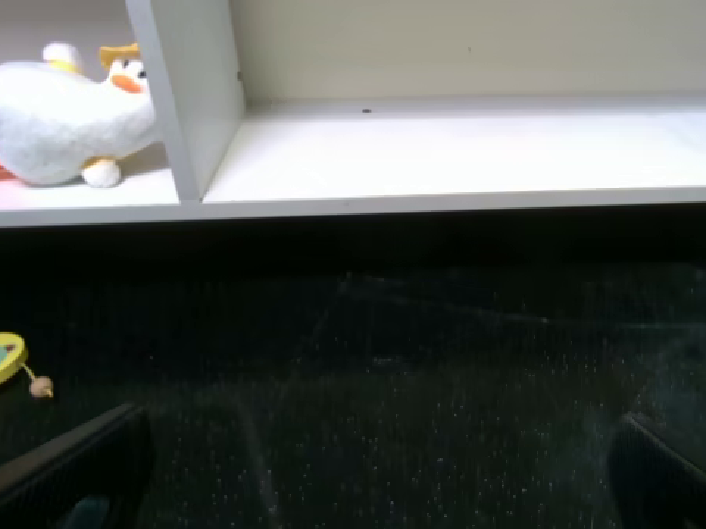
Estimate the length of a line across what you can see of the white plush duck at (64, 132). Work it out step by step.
Physical span ≈ 8.7 cm
Edges: (63, 182), (67, 44)
Apparent span = √((67 − 63)² + (182 − 44)²) = 138 px
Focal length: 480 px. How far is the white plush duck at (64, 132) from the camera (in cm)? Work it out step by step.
Distance from the camera = focal length × physical span / apparent span = 480 × 8.7 / 138 = 30.3 cm
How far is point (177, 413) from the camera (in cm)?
28.0
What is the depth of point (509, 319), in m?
0.344
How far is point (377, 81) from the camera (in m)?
0.439
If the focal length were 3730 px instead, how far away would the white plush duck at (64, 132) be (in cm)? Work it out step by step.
Distance from the camera = focal length × physical span / apparent span = 3730 × 8.7 / 138 = 235.2 cm
